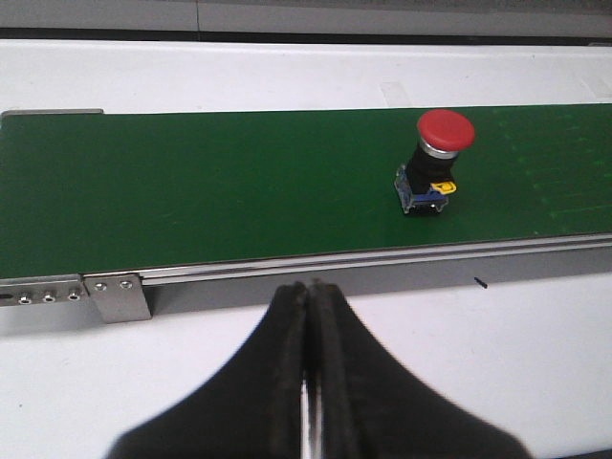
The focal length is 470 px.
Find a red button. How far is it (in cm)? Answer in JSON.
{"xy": [445, 129], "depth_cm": 31.7}
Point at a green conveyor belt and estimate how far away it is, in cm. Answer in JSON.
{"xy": [105, 191], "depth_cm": 34.2}
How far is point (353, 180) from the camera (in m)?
0.374
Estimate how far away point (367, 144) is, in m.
0.401
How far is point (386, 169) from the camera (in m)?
0.385
